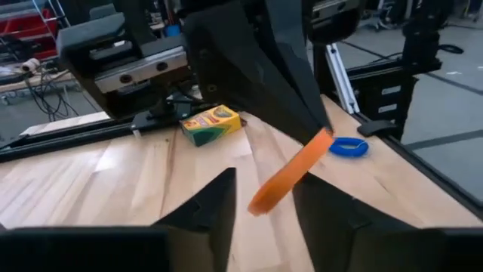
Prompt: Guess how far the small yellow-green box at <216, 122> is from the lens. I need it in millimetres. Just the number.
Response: 452

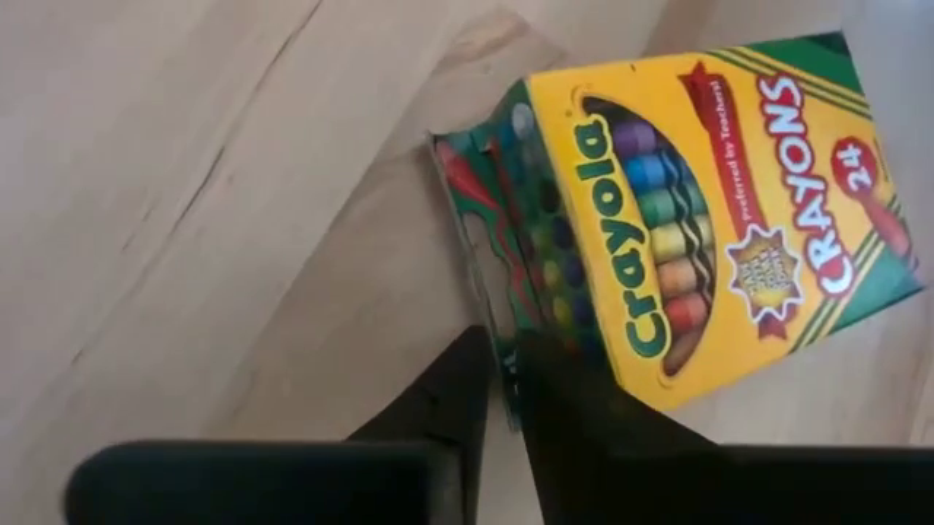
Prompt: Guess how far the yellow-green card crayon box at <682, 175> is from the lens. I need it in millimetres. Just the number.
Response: 91

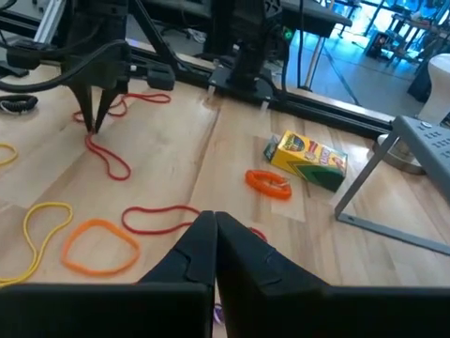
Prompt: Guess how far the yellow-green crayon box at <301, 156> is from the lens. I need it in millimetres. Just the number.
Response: 416

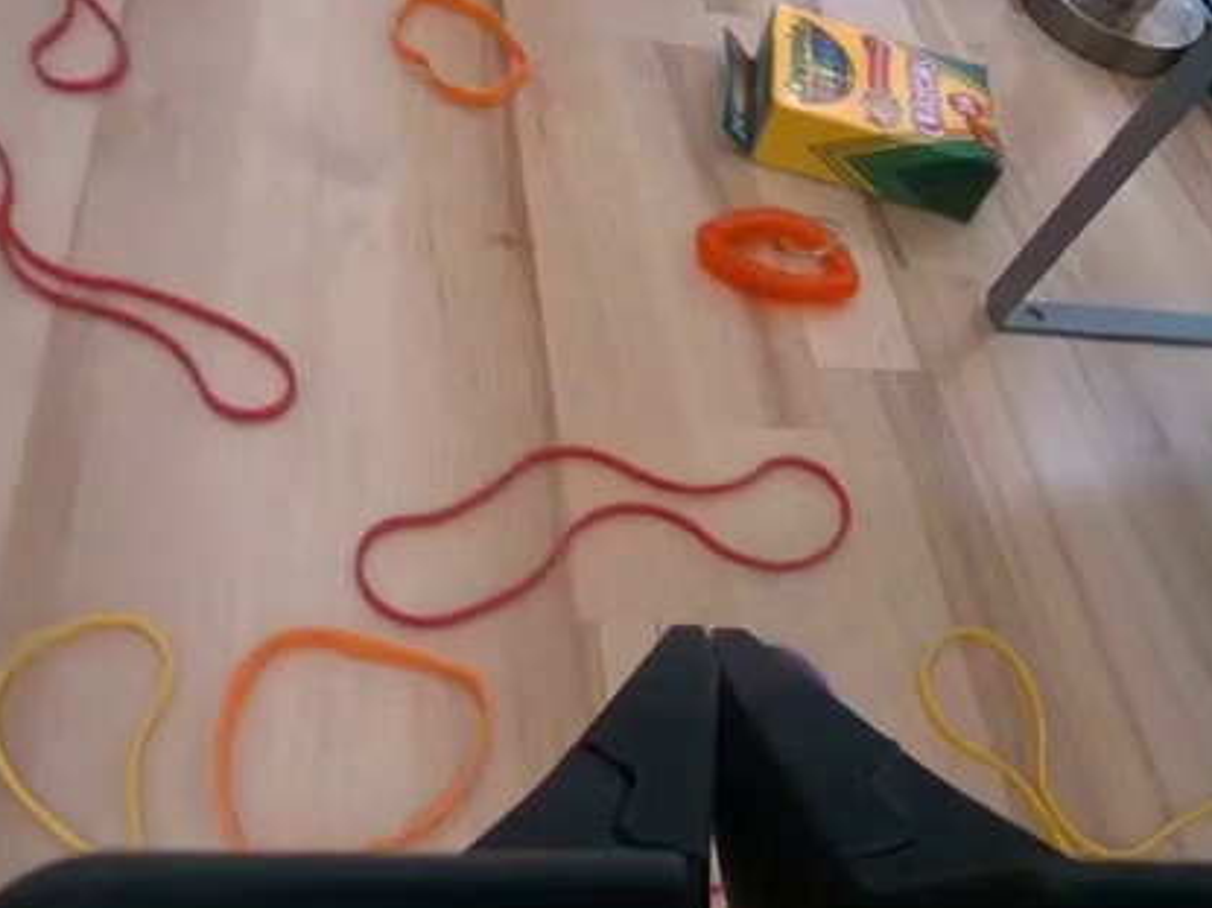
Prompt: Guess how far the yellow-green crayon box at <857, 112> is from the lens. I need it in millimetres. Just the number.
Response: 363

